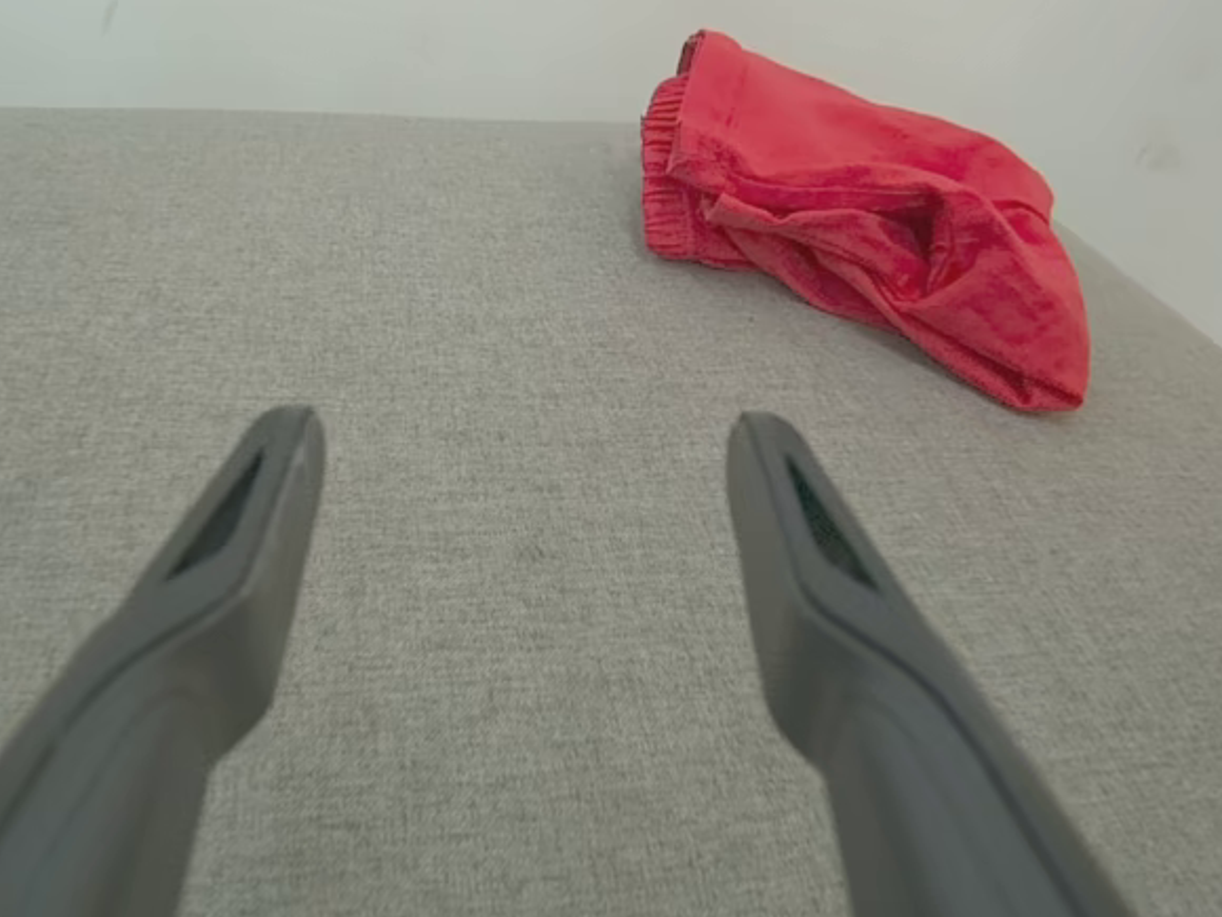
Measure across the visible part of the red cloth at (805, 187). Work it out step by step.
True size ~ 15.1 cm
Endpoints: (645, 119), (1084, 308)
Size in the image = sqrt((1084 - 645)**2 + (308 - 119)**2) = 478 px
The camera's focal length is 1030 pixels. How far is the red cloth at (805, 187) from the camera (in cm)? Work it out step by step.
Depth = focal length * true size / size in the image = 1030 * 15.1 / 478 = 32.5 cm
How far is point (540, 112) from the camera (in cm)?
67.3
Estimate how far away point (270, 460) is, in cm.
9.8
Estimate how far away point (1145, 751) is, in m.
0.212
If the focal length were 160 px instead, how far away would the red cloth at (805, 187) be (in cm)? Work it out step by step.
Depth = focal length * true size / size in the image = 160 * 15.1 / 478 = 5.1 cm
